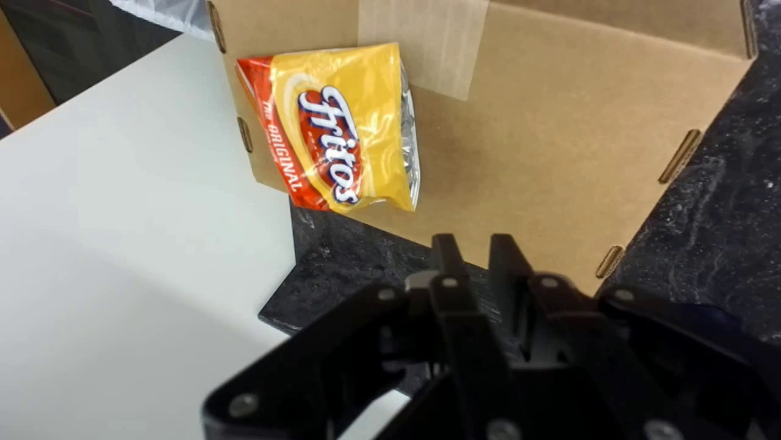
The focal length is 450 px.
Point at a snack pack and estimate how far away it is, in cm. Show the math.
Position in the image: (329, 96)
Endpoints: (320, 50), (337, 212)
Size in the image = sqrt((337 - 320)^2 + (212 - 50)^2) = 163 px
Real size ≈ 10.9 cm
Depth = focal length * real size / size in the image = 450 * 10.9 / 163 = 30.1 cm
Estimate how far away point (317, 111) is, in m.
0.294
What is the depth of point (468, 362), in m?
0.088
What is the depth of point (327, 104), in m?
0.289
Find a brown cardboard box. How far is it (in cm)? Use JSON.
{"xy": [573, 89], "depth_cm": 23.9}
